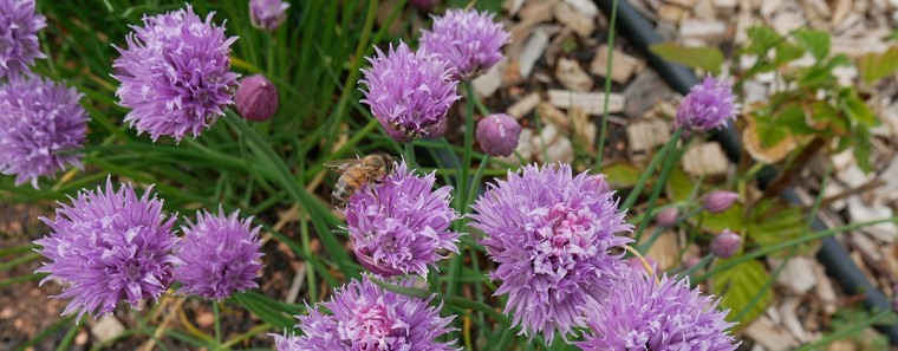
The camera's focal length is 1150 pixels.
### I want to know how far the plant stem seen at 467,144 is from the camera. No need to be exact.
37 centimeters

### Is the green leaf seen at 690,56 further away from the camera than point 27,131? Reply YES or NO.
YES

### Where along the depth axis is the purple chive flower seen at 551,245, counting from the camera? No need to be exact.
32 centimeters

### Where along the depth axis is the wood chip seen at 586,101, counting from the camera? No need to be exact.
55 centimeters

